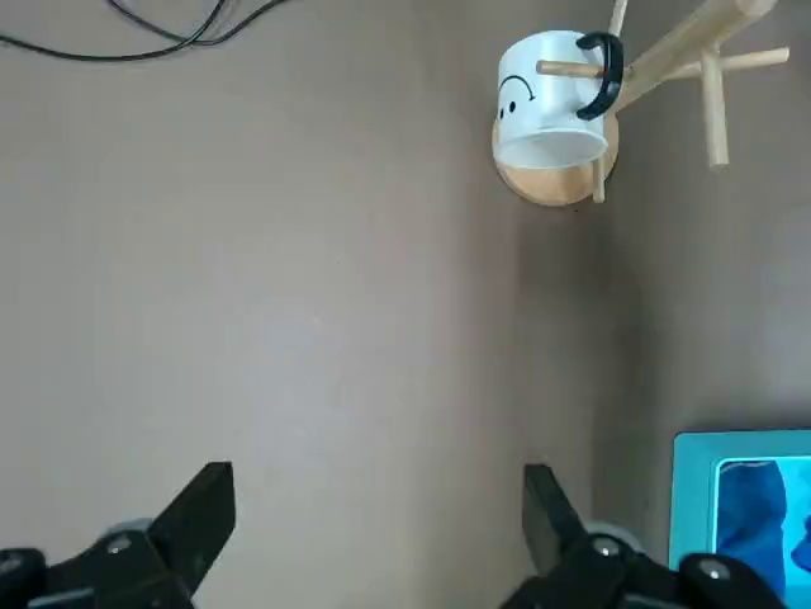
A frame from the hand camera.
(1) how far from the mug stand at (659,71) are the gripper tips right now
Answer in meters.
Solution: 0.336 meters
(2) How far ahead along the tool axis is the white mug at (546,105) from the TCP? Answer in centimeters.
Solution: 25.0 centimeters
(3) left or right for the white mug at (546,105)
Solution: Right
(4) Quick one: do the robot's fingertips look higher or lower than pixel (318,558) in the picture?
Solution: Higher
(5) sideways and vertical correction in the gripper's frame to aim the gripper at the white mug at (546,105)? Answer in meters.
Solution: Right: 0.112 meters, then up: 0.180 meters
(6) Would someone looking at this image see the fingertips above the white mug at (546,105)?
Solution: No
